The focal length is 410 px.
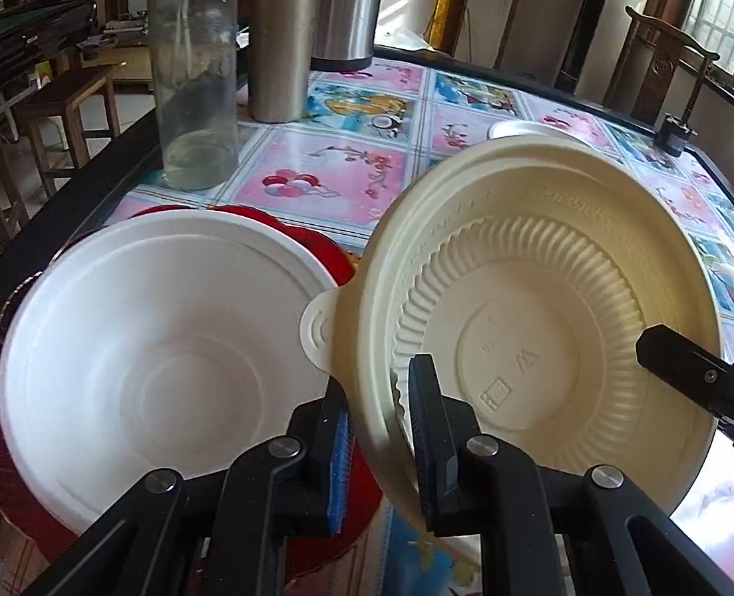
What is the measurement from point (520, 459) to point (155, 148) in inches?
14.56

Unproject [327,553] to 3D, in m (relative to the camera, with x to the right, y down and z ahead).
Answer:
(-0.013, 0.085, 0.116)

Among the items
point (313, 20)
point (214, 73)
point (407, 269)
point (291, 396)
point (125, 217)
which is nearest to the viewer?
point (407, 269)

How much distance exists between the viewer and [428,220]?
0.400 ft

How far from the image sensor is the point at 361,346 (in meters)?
0.10

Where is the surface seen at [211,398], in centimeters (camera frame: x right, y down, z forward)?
(-6.8, 4.5, 16.9)

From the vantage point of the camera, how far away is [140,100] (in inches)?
75.41

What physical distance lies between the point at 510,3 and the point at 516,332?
2308 mm

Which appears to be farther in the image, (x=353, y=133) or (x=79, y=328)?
(x=353, y=133)

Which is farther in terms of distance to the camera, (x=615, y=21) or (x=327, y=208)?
(x=615, y=21)

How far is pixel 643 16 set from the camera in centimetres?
108.0

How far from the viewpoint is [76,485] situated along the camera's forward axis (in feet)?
0.38

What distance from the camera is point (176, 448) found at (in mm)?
155

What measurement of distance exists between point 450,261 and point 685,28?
2.42 m

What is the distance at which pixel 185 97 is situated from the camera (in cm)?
24.2

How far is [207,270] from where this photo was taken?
0.17m

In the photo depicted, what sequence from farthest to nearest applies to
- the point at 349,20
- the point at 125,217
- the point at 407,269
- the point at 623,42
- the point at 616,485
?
the point at 623,42 > the point at 349,20 > the point at 125,217 > the point at 407,269 > the point at 616,485

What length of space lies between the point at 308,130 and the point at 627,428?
0.37 m

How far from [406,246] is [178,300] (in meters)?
0.11

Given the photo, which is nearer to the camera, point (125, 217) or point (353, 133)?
point (125, 217)

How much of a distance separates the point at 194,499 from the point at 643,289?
0.17 meters

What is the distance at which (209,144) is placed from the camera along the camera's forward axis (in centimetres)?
28.0

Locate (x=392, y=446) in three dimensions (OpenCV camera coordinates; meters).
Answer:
(0.006, 0.036, 0.096)
